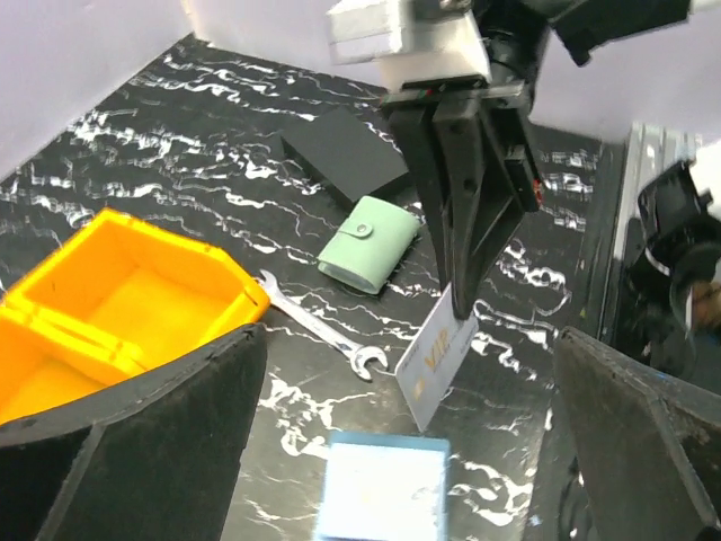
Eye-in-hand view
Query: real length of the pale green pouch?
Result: 4.1 inches
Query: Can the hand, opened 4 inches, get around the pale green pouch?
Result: yes
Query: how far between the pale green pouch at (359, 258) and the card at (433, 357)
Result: 10.0 inches
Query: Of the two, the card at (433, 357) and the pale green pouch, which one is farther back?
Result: the pale green pouch
